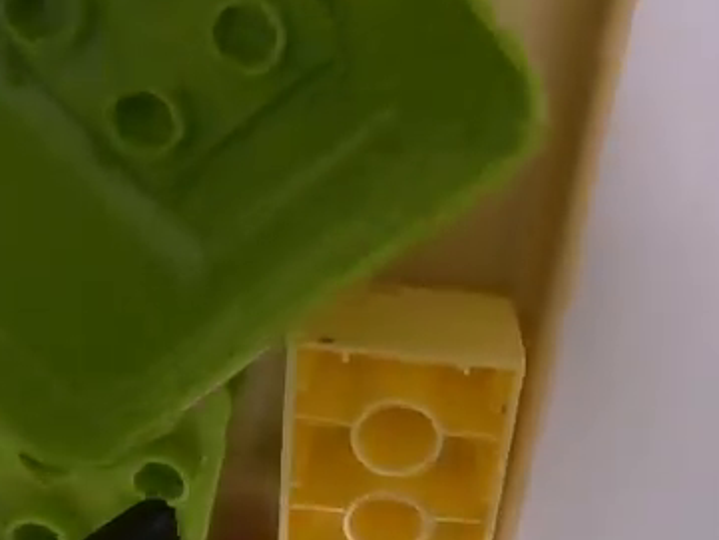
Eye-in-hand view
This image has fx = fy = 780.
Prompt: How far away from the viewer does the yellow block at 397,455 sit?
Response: approx. 117 millimetres

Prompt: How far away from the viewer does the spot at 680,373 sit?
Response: approx. 135 millimetres

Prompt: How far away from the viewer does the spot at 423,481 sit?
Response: approx. 121 millimetres

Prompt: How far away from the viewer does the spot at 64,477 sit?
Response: approx. 130 millimetres

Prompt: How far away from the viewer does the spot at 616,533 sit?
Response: approx. 152 millimetres

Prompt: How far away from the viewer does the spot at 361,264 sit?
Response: approx. 81 millimetres

